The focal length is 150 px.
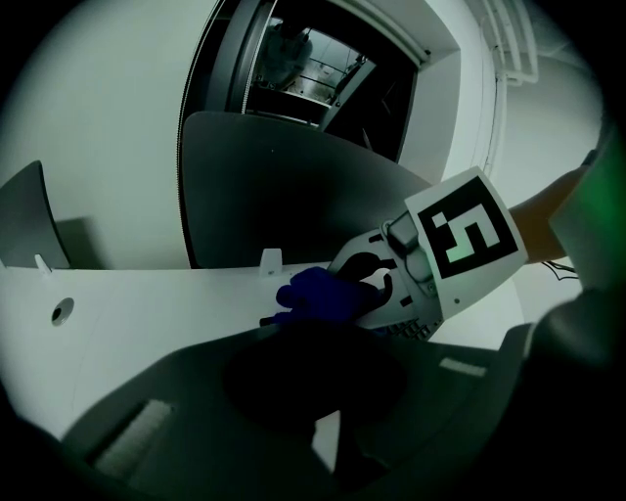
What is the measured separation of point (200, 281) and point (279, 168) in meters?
0.230

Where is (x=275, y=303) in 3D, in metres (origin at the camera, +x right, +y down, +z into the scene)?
(-0.057, 0.093, 0.230)

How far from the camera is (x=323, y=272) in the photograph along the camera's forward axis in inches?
5.97

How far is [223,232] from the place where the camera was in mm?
206

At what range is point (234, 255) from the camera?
9.31 inches

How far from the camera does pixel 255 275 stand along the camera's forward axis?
0.885 ft

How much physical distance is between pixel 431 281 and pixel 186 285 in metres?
0.333

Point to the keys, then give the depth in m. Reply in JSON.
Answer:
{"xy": [407, 328], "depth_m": 0.203}

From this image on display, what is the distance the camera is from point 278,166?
0.186 meters

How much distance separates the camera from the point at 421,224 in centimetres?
9.7

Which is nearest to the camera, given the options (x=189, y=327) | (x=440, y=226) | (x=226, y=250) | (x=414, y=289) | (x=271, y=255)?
(x=440, y=226)

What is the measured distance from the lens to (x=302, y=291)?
13.6 centimetres

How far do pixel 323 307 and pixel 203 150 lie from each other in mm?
223

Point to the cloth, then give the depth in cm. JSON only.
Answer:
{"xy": [323, 295], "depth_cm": 12.9}

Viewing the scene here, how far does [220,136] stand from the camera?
0.137m

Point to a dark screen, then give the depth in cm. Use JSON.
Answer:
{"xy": [284, 186], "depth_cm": 20.5}

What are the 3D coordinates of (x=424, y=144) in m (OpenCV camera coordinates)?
(0.503, -0.457, 0.476)

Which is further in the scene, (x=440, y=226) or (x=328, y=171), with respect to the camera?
(x=328, y=171)

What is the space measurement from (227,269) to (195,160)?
0.195 metres

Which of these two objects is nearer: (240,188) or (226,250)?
(240,188)
